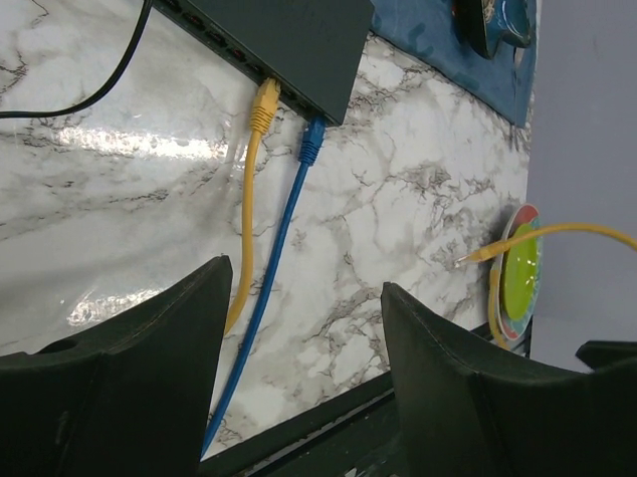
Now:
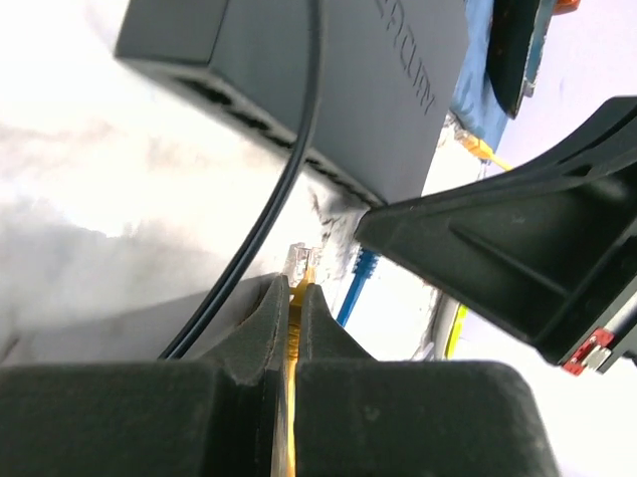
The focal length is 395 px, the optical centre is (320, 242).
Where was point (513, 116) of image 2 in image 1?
[488, 56]
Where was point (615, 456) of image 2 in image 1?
out of view
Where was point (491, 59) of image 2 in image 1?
[458, 17]
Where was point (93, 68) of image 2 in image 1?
out of view
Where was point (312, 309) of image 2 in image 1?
on the gripper
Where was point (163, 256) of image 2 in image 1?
[150, 85]
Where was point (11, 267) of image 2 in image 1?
[80, 64]
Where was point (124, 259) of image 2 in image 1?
[129, 79]
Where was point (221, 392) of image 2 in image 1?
on the gripper
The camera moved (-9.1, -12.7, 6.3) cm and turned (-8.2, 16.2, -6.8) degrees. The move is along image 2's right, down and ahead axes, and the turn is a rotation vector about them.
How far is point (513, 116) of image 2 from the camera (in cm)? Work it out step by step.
Match in image 1: (488, 56)
Lens distortion: small
With the camera's turn undone = (488, 56) rotated by (8.2, -16.2, 6.8) degrees = (398, 16)
Disparity in x = 398 - 513 = -115 px
Pixels from centre = 398 - 320 = 78 px
Depth = (focal length * move right - pixels from centre * move ahead) / disparity = (395 * (-9.1) - 78 * 6.3) / (-115) = (-3594.5 - 491.4) / (-115) = -4085.9 / (-115) = 35.5 cm
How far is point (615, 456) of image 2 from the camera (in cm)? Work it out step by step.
Match in image 1: out of view, so can't triangulate
Estimated depth ~ 65.4 cm
